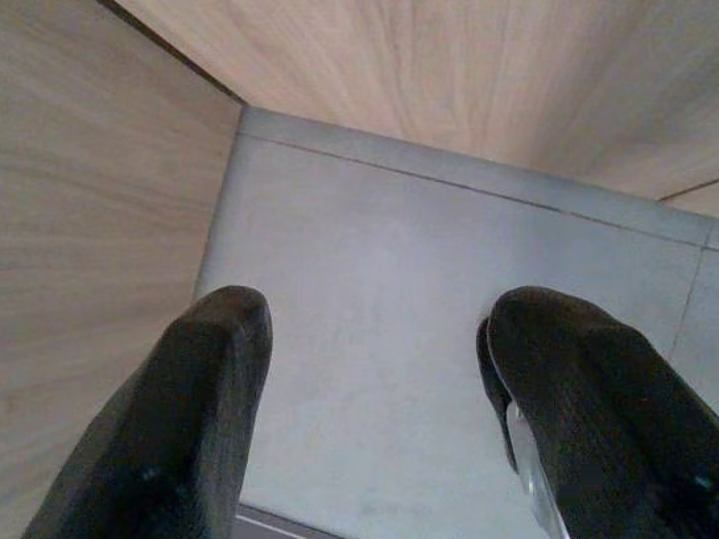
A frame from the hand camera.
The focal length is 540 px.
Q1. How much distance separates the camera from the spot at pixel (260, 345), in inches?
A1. Approximately 3.5 inches.

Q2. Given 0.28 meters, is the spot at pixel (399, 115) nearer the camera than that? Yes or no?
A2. No

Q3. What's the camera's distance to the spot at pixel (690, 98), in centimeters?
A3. Around 30.0 centimeters.

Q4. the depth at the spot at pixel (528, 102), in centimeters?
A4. It's 38.8 centimeters away.

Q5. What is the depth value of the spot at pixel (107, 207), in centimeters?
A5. Somewhere near 47.8 centimeters.

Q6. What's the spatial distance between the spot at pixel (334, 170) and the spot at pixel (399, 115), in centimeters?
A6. I'd say 17.8 centimeters.

